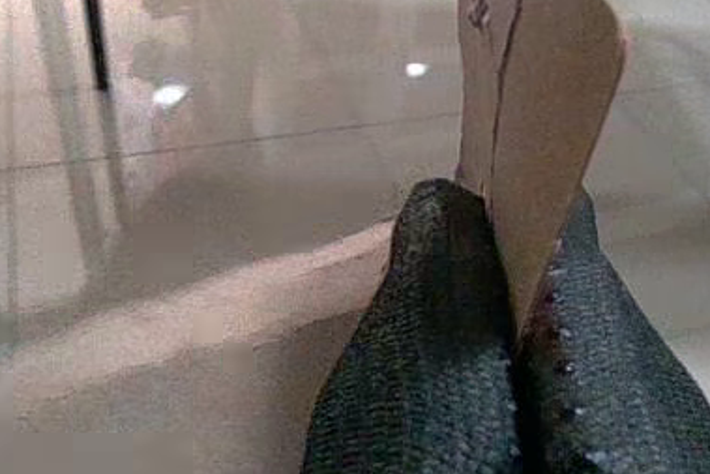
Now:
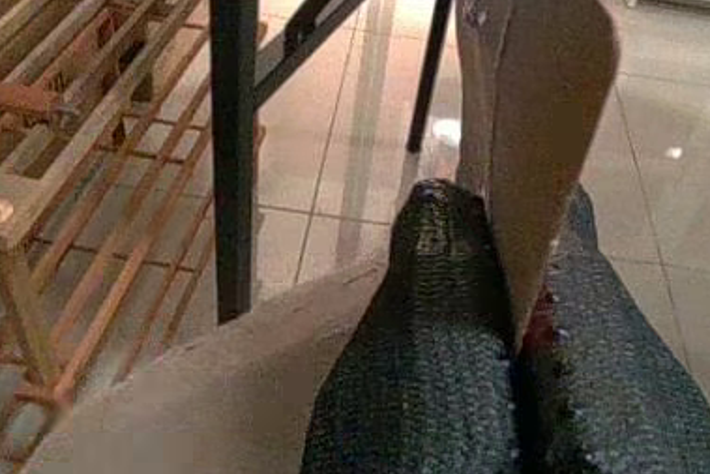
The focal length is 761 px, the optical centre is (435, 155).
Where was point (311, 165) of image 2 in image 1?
[0, 126]
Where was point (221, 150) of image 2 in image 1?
out of view
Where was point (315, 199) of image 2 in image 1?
[12, 154]
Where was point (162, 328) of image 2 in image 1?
out of view
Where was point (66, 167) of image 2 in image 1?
out of view
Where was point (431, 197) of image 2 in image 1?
on the gripper
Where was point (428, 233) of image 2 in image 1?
on the gripper
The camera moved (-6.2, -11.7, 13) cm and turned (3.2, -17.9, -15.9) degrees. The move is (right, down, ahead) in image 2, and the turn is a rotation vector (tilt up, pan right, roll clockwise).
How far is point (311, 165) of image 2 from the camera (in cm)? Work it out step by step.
In image 1: (0, 126)
Lens distortion: small
Corrected for the turn = (0, 126) rotated by (-3.2, 17.9, 15.9) degrees = (289, 95)
Disparity in y = 95 - 165 = -70 px
Pixels from centre = 95 - 155 = -60 px
Depth = (focal length × move down - pixels from centre × move ahead) / disparity = (761 × (-11.7) - (-60) × 13) / (-70) = (-8903.7 - (-780)) / (-70) = -8123.7 / (-70) = 116.1 cm
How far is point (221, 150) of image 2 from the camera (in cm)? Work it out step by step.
In image 1: out of view, so can't triangulate
Estimated depth ≈ 55.9 cm
